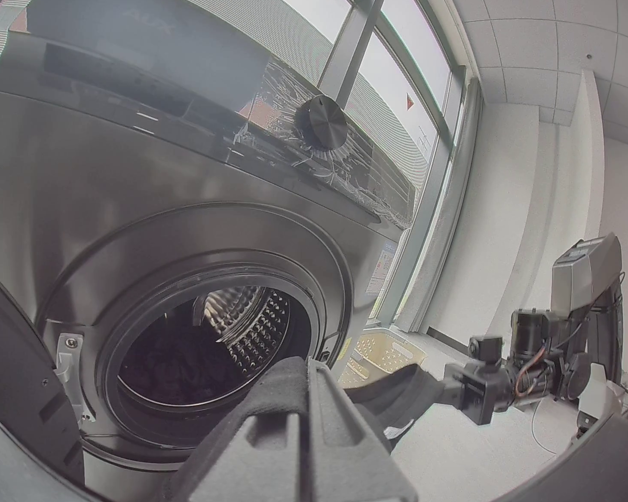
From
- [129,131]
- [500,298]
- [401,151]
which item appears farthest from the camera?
[500,298]

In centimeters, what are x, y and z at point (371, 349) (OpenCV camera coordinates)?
(28.1, 47.4, 101.7)

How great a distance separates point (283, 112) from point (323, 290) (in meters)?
0.25

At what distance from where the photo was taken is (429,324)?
2.28 meters

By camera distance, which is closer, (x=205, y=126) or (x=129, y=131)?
(x=129, y=131)

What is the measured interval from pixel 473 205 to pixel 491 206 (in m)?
0.19

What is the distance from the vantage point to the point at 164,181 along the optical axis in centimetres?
14.7

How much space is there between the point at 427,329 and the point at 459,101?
2.51m

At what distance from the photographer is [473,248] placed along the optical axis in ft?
6.86

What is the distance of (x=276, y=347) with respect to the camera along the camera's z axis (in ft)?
1.40

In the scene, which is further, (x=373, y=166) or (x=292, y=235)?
(x=373, y=166)

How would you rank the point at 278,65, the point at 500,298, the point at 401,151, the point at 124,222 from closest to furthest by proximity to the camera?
1. the point at 124,222
2. the point at 278,65
3. the point at 401,151
4. the point at 500,298

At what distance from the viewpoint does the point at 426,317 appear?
7.550 ft

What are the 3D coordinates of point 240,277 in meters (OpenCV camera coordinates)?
(-0.077, 0.028, 0.228)

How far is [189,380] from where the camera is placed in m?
0.36

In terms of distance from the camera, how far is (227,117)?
0.513 feet

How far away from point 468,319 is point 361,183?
249.4cm

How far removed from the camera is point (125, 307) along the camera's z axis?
0.517 feet

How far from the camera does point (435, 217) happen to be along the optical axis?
2.02m

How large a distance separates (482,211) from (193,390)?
272.6cm

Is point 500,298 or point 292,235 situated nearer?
point 292,235

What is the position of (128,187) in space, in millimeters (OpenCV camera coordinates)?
(-138, -47, 131)

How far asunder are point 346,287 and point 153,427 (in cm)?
37.0
